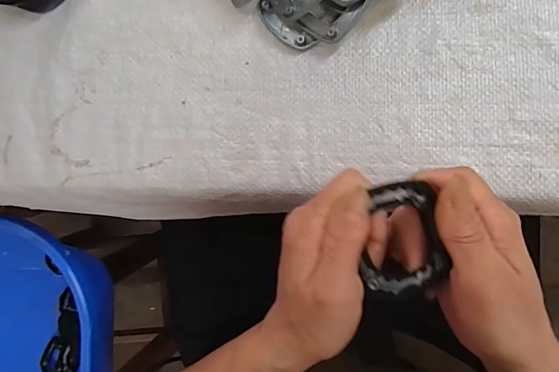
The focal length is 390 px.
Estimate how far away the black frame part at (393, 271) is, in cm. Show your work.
Edges: (405, 180), (405, 297)
Real size ≈ 6.4 cm
Size in the image = 297 - 180 = 117 px
Depth = focal length × real size / size in the image = 390 × 6.4 / 117 = 21.3 cm
